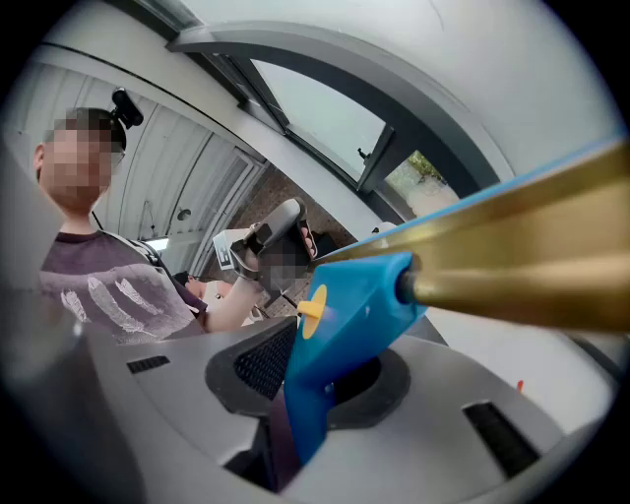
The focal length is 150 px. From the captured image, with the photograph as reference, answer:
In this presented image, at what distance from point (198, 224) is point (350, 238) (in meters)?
2.700

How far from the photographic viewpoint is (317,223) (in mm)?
2260

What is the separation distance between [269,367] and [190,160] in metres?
2.276

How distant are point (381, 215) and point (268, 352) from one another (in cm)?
118.0

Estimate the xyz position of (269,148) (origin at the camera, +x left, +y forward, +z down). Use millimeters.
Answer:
(401, 1128, -873)

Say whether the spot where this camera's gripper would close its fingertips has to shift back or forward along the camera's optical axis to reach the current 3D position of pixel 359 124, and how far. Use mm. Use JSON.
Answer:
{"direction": "forward", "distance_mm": 395}

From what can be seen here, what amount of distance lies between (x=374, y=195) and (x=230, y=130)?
149.6cm

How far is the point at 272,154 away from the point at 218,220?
66.04 inches

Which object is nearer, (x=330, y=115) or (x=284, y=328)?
(x=284, y=328)

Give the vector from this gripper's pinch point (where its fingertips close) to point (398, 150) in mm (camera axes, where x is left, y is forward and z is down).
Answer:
(-230, 224, -318)

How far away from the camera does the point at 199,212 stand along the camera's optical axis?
2135mm

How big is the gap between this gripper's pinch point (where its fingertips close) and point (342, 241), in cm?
219.9

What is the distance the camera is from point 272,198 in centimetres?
231.8

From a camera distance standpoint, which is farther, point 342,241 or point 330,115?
point 342,241

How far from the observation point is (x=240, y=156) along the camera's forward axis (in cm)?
182.1

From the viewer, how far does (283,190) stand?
2.262 metres

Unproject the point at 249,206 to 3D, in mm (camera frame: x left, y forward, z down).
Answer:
(1130, 2398, -728)

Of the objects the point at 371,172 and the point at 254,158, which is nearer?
the point at 371,172

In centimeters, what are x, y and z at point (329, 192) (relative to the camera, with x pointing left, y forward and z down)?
(-11.0, 114.0, -44.5)

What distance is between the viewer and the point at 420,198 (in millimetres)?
812

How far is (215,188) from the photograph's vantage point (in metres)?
2.082

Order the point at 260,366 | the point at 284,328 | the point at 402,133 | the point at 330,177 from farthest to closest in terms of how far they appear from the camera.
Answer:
the point at 330,177 → the point at 402,133 → the point at 284,328 → the point at 260,366

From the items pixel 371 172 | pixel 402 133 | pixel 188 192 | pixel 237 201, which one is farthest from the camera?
pixel 237 201

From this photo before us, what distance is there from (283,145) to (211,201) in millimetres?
1880

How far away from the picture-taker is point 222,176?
2.037 metres

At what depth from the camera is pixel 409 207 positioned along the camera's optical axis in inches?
40.00

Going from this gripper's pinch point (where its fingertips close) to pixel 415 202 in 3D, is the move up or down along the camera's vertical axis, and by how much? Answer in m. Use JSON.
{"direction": "up", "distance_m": 0.374}
